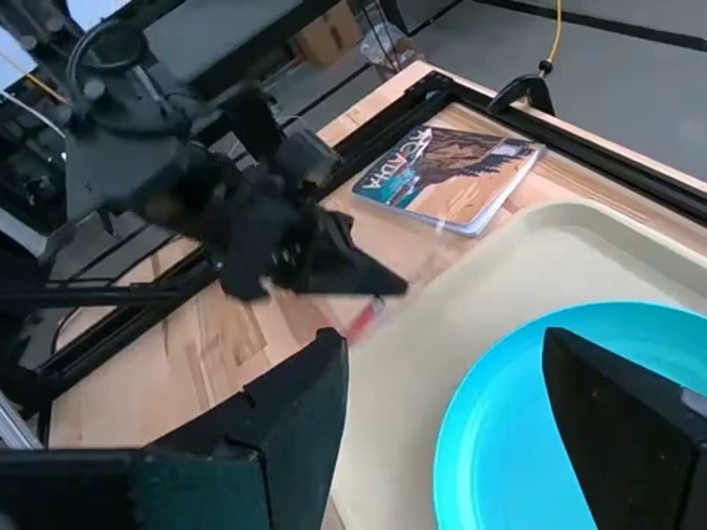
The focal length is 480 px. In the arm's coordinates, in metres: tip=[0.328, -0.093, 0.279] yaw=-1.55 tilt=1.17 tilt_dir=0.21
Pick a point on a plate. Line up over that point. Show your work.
Plate: at (507, 486)
Where the gripper would land: below the image
Gap right in the image: about -0.053 m
Gap up in the image: about 0.066 m
Image right, in the arm's axes = (cos(yaw), sin(yaw)) = (cos(-1.55), sin(-1.55)) = (0.021, -1.000)
Image up, in the arm's axes = (-sin(yaw), cos(yaw)) = (1.000, 0.021)
Move = gap right * image right + gap up * image up = -0.053 * (0.021, -1.000) + 0.066 * (1.000, 0.021) = (0.065, 0.054) m
New position = tip + move = (0.328, -0.093) + (0.065, 0.054) = (0.393, -0.039) m
Distance to move = sqrt(0.065^2 + 0.054^2) = 0.085 m
Already lined up (within 0.02 m)? 0.085 >= 0.02, so no
